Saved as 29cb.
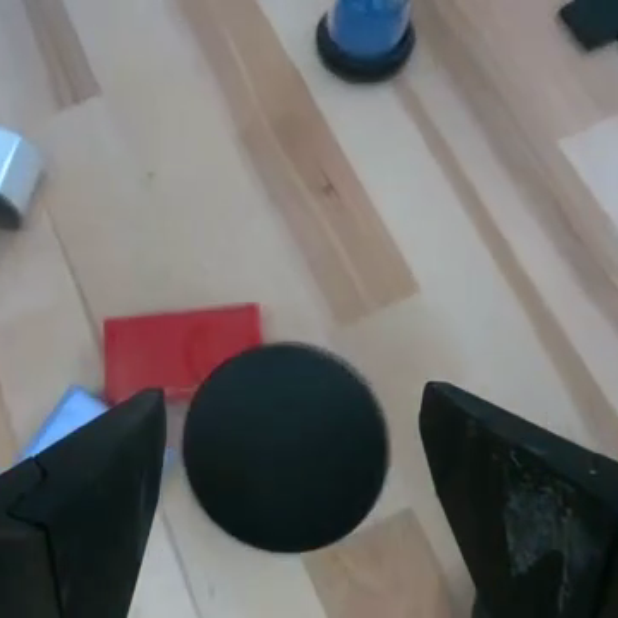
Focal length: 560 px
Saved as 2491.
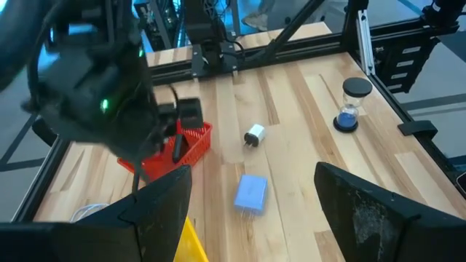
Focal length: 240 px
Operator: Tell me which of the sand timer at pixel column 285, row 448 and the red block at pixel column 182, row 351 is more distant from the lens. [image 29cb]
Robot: the red block
